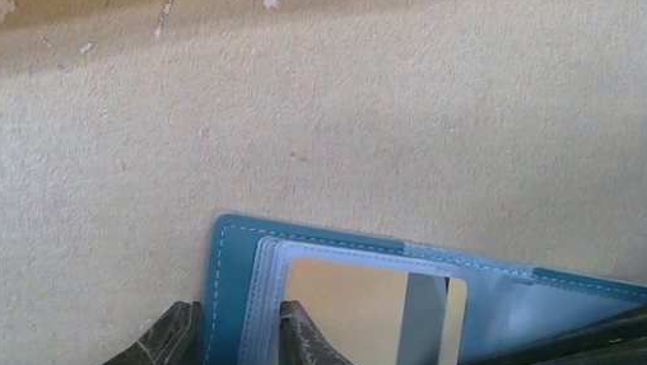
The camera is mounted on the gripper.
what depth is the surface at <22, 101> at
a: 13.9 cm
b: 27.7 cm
a
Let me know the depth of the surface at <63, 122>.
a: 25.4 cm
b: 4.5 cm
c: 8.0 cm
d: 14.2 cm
d
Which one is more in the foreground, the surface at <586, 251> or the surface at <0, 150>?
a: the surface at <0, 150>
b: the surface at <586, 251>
a
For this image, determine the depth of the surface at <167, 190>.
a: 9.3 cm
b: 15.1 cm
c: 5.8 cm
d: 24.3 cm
b
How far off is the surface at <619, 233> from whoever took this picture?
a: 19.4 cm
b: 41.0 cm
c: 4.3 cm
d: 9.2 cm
a
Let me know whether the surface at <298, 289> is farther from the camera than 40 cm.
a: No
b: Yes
a
